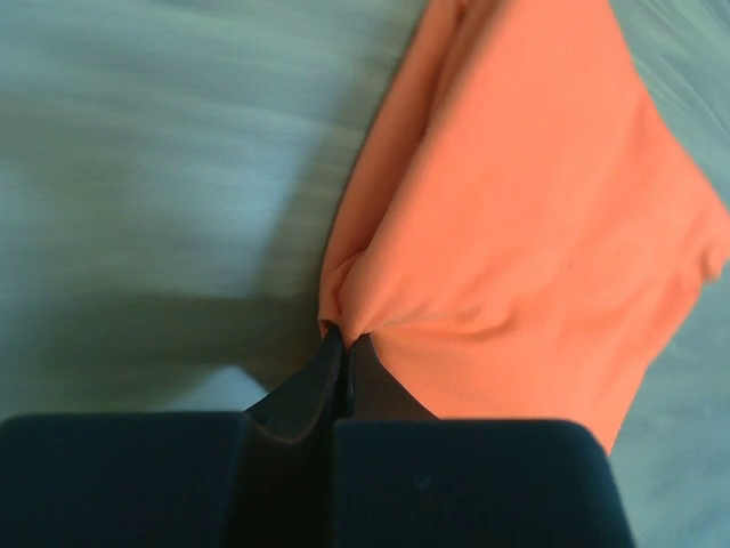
Query: From the camera's point of view, which is nearer: the point at [713, 370] or the point at [204, 72]?
Result: point at [204, 72]
Query: From the camera's point of view, which is nearer: the point at [509, 236] or the point at [211, 86]?
Result: point at [211, 86]
Query: From the camera's point of view, which is nearer: the point at [66, 208] or the point at [554, 55]?
Result: point at [66, 208]
